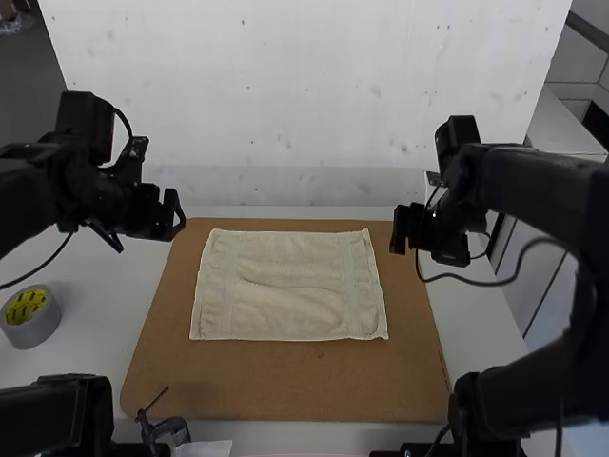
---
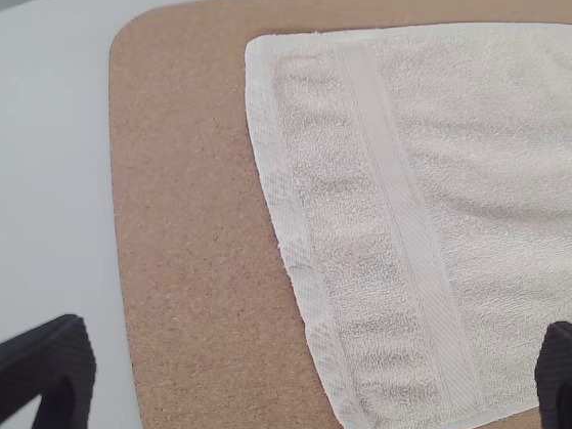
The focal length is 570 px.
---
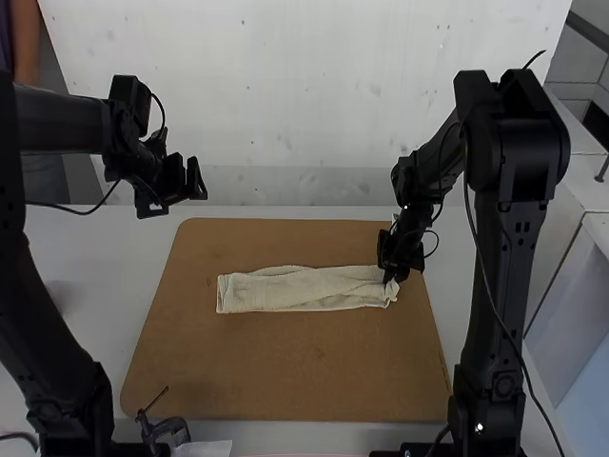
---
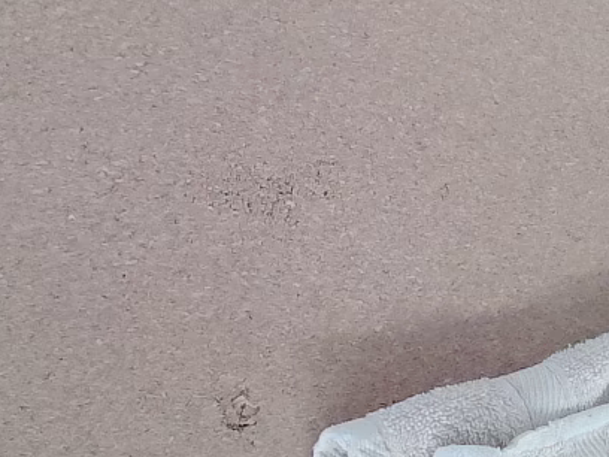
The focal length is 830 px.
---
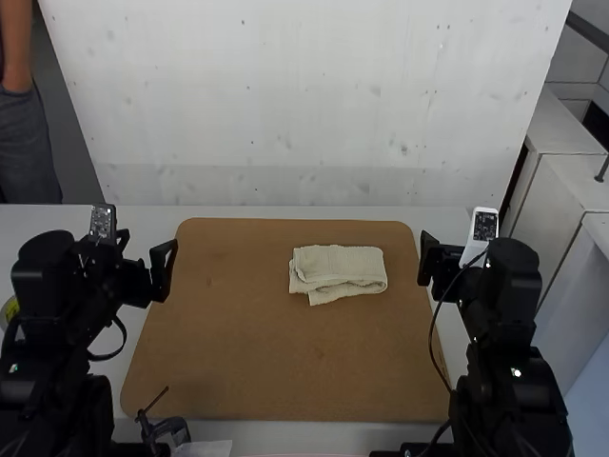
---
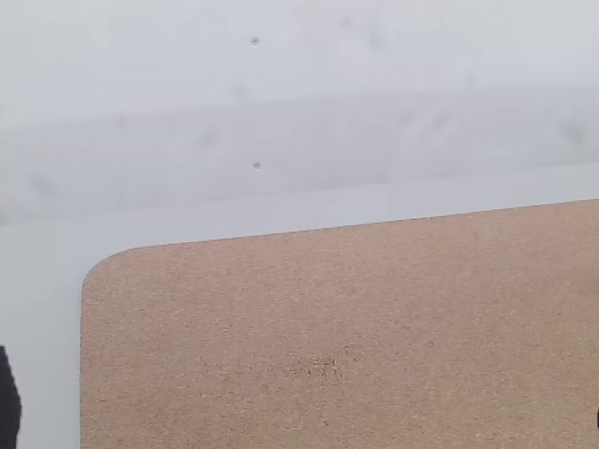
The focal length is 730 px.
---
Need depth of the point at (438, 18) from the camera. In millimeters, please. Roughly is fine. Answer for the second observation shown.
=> About 378mm
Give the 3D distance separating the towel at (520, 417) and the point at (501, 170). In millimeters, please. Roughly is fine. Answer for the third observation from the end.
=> About 93mm
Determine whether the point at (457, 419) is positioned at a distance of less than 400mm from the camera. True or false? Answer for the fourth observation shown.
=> True
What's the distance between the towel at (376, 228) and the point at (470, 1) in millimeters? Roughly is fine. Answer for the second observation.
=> About 204mm
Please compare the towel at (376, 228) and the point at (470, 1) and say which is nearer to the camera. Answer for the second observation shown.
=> The towel at (376, 228)
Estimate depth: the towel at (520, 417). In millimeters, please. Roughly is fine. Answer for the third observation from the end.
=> About 246mm
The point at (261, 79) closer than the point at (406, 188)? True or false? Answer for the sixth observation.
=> False
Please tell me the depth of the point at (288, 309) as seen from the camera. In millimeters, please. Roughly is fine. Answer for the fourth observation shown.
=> About 264mm
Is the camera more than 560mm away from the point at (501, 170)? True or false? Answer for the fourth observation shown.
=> False
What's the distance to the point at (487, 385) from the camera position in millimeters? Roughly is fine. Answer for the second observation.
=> About 292mm
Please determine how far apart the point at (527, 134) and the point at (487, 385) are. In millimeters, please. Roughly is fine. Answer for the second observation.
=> About 168mm
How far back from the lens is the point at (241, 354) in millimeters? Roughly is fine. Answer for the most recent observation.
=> About 383mm
